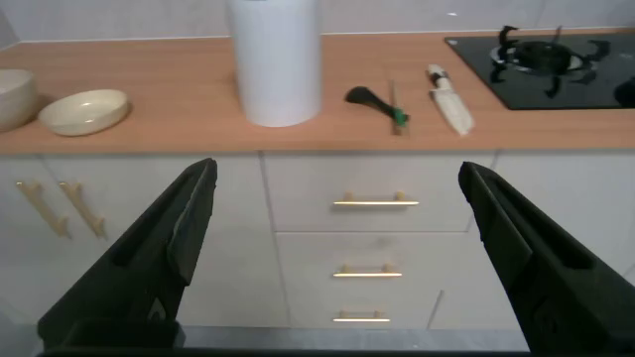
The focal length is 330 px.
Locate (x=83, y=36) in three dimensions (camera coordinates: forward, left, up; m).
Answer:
(0.897, 0.641, 0.387)

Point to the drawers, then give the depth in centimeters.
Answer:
[375, 238], 63.8 centimeters

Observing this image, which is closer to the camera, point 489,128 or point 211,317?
point 489,128

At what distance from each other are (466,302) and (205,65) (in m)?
0.828

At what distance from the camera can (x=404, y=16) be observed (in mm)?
872

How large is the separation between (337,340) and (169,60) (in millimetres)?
872

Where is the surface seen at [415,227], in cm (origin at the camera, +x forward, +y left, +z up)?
(61.8, -18.6, -9.6)

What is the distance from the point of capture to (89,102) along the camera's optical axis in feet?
1.841

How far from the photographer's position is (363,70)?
0.669 metres

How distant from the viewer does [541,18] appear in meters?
0.879

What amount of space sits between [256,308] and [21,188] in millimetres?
551

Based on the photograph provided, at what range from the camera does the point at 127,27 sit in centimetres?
89.3

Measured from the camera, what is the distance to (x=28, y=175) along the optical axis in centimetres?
53.8

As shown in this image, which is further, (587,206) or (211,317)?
(211,317)

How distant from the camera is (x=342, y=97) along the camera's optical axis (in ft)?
1.878

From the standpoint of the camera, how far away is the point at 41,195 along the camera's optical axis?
0.572m

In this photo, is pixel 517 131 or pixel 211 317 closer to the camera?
pixel 517 131

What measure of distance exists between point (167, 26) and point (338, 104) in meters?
0.643
